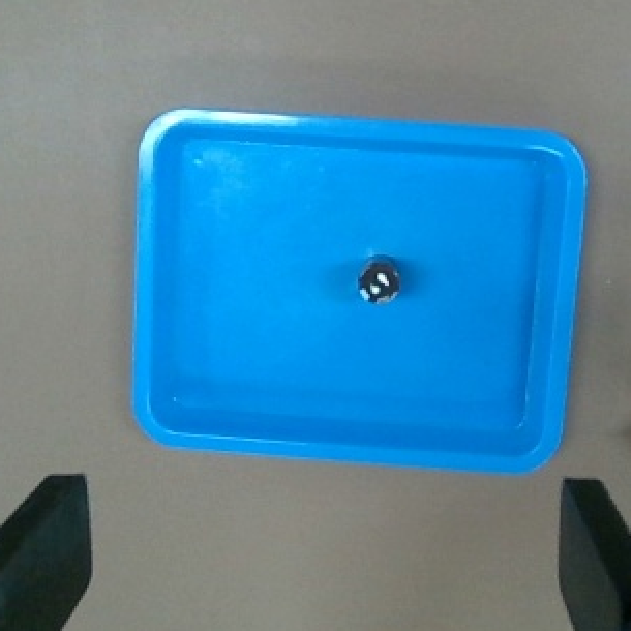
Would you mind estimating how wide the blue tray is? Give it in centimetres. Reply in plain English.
The width of the blue tray is 33.0 centimetres.
